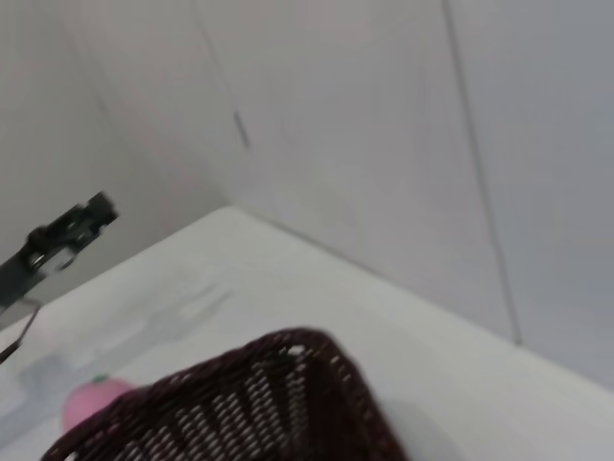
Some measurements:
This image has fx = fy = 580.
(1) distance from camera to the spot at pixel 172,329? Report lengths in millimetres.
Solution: 640
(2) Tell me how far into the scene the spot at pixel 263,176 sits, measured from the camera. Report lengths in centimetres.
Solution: 70.8
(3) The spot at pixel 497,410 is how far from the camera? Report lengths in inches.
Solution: 15.7
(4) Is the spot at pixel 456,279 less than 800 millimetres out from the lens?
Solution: yes
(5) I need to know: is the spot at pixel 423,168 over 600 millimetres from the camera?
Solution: no
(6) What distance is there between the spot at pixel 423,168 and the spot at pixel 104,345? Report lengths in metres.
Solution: 0.431
